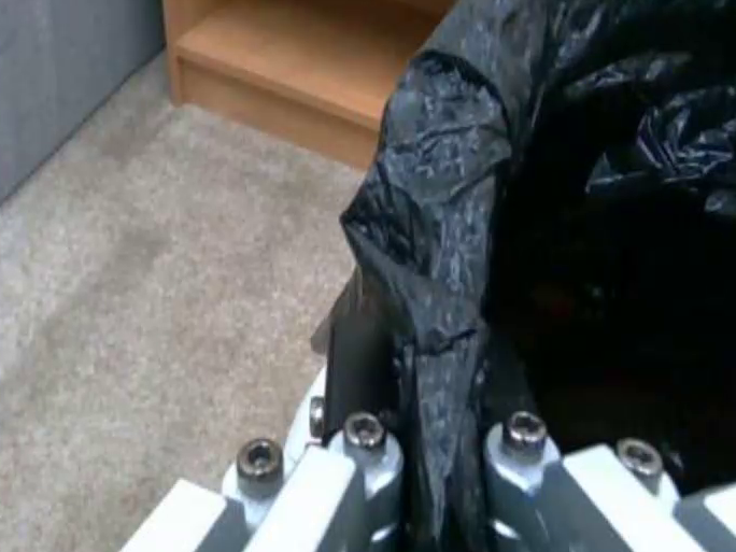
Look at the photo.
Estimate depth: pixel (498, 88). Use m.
0.131 m.

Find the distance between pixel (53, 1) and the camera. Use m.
0.574 m.

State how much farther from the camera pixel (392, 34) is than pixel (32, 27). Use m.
0.246 m.

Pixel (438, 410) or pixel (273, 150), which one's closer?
Pixel (438, 410).

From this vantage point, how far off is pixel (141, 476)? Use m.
0.415 m.

